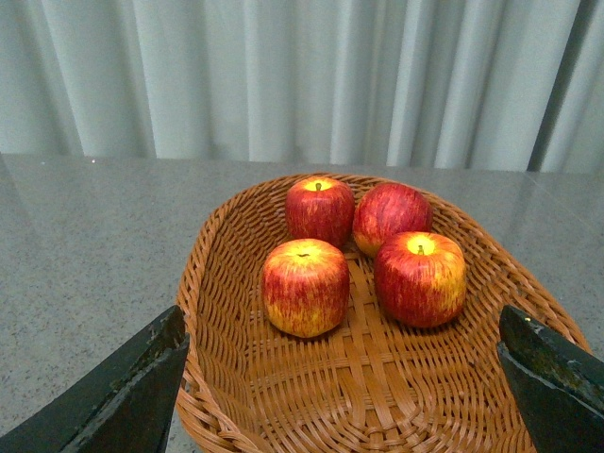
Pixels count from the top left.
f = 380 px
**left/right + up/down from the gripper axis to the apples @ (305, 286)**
left by 6 mm, then down by 86 mm

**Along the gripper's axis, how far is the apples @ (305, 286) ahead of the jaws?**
about 121 mm

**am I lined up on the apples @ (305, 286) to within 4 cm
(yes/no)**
no

